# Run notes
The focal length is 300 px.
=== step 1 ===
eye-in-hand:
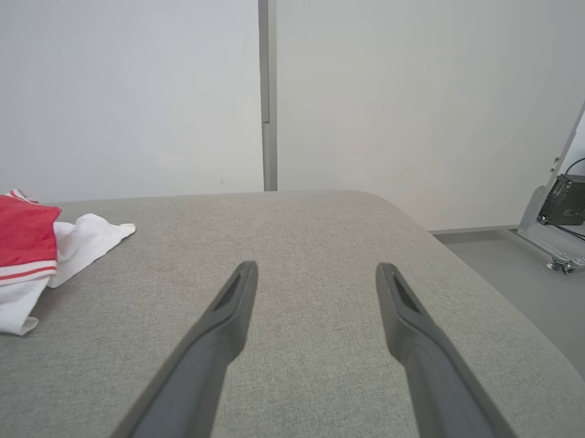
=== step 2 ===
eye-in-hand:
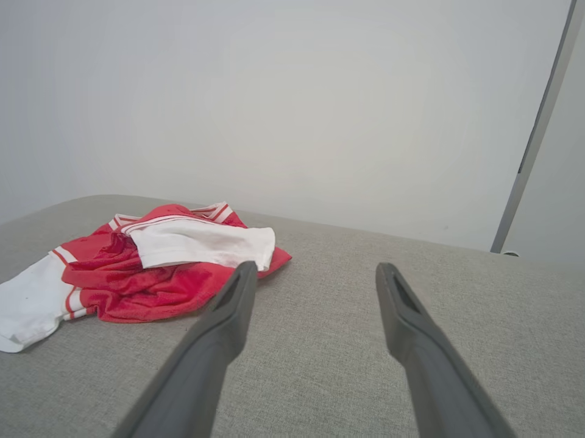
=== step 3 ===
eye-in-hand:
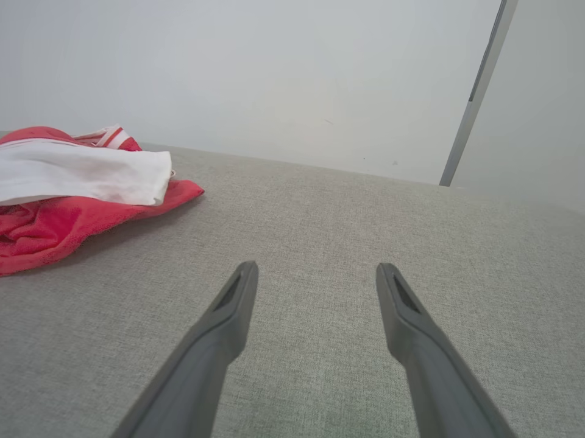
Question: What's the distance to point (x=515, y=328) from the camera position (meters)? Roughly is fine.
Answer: 0.20

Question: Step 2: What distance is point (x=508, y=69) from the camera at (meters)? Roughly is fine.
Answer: 0.52

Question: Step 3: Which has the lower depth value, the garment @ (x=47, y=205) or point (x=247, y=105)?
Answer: garment @ (x=47, y=205)

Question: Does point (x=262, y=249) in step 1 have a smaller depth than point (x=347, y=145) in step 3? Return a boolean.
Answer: true

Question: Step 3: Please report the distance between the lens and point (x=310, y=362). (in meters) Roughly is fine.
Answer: 0.18

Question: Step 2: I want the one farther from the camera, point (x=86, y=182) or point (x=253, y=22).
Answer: point (x=86, y=182)

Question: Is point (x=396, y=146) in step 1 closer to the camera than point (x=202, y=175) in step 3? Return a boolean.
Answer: false

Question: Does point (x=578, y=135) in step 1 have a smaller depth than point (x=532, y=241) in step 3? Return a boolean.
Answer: false

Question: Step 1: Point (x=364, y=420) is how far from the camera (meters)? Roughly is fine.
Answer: 0.20

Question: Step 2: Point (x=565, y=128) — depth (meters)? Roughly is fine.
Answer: 0.55

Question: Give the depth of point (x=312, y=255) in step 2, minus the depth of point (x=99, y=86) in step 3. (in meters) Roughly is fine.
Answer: -0.32

